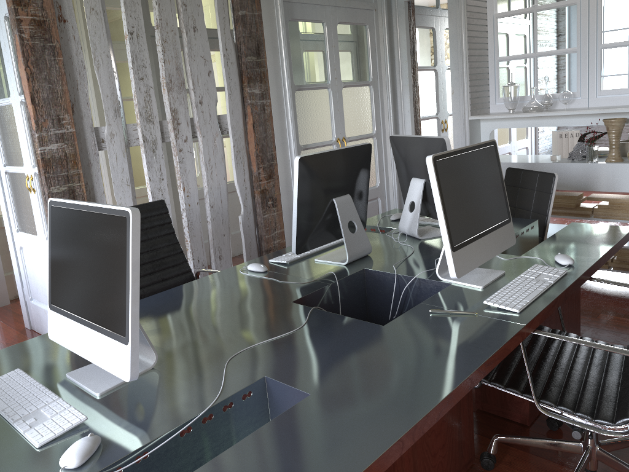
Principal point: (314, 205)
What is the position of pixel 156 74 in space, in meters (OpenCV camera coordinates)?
(-1.34, -1.11, 4.60)

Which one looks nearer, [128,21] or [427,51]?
[128,21]

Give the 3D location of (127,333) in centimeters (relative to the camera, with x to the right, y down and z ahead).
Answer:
(-44, 30, 129)

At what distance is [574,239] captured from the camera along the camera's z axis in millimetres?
2359

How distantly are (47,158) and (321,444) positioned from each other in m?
1.99

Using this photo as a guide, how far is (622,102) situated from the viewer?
12.2ft

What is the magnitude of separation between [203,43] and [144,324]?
185 cm

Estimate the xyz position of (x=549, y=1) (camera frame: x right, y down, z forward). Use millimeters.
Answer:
(1692, -1469, 3917)

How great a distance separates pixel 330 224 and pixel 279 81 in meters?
1.51

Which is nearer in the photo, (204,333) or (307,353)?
(307,353)

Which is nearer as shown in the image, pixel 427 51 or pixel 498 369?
pixel 498 369

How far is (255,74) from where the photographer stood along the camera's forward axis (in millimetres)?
3382

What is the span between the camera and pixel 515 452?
2141 millimetres

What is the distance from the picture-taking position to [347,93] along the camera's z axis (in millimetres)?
4135

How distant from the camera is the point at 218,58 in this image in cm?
626

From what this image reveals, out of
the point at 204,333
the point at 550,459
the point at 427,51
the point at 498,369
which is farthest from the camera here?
the point at 427,51

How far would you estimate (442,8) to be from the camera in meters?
5.06

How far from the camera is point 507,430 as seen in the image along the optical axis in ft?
7.49

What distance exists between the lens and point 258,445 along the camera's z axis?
3.71 ft

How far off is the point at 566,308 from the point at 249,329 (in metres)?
1.62

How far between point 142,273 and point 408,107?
9.02 feet

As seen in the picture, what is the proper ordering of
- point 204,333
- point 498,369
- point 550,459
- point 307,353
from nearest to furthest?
point 307,353
point 204,333
point 498,369
point 550,459

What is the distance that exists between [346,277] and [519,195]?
1580 mm
